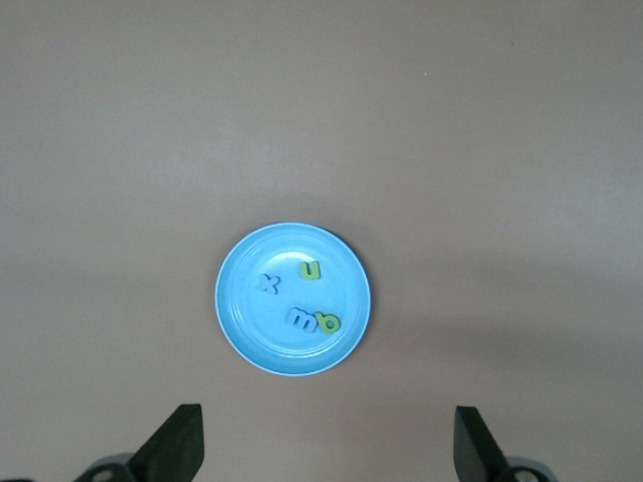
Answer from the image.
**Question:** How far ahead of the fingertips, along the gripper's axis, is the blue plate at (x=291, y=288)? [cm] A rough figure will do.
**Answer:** About 40 cm, forward only.

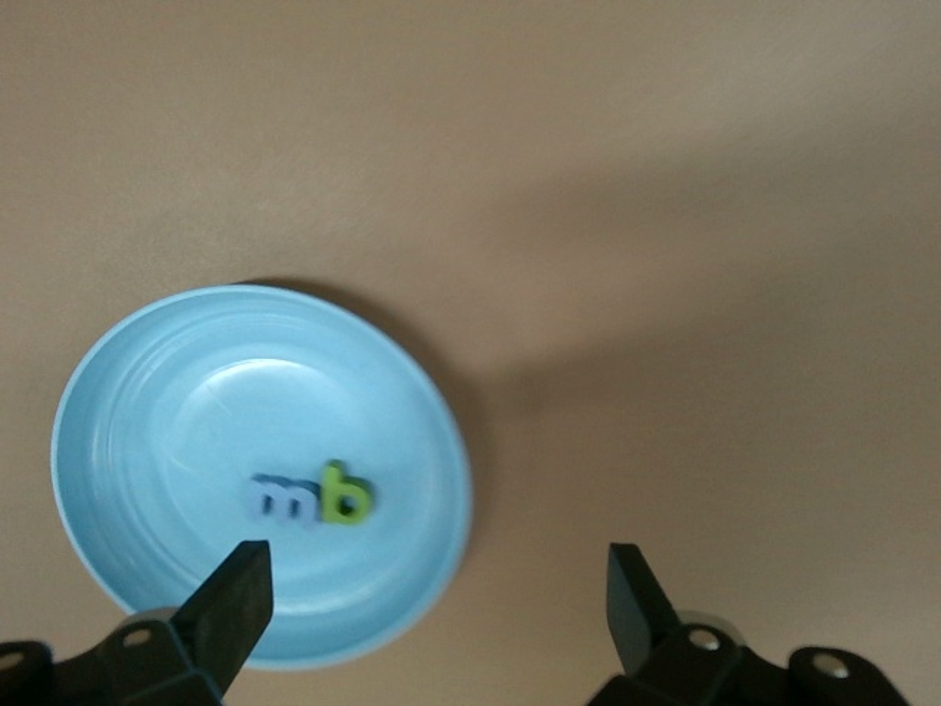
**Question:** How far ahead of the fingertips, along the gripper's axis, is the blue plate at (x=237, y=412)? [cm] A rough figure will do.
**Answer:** About 12 cm, forward only.

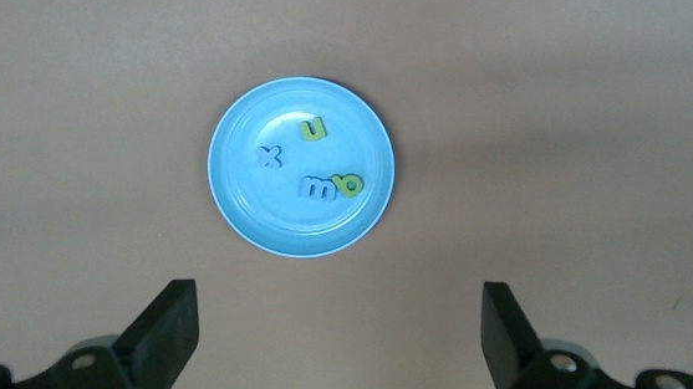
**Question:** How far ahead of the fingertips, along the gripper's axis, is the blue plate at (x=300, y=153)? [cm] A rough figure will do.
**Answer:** About 37 cm, forward only.

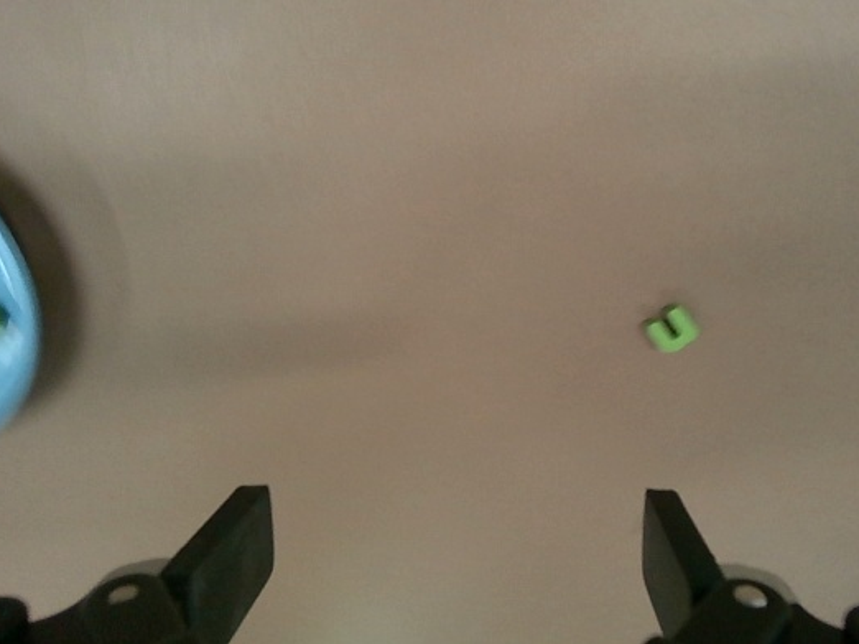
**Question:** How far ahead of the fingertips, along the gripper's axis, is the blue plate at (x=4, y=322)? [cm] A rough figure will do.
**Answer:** About 20 cm, forward only.

